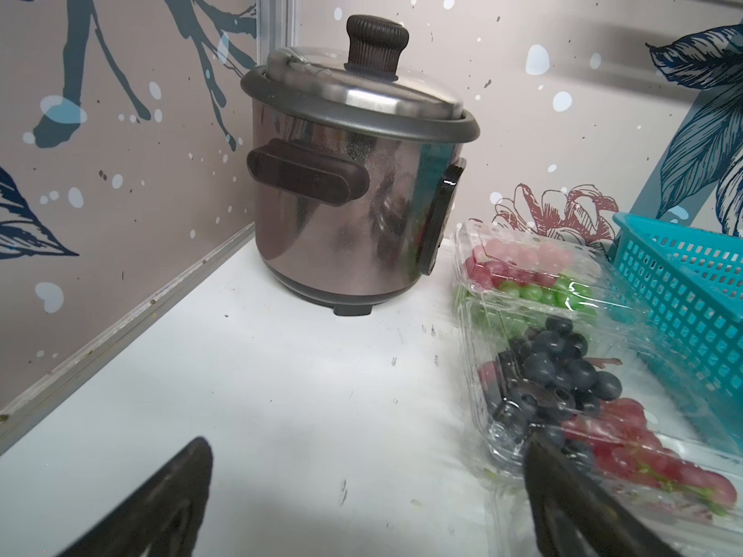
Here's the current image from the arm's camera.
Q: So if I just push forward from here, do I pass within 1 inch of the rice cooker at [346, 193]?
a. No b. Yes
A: a.
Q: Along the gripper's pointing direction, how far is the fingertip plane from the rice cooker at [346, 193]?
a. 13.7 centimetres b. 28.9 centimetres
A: a.
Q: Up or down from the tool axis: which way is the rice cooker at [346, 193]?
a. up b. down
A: a.
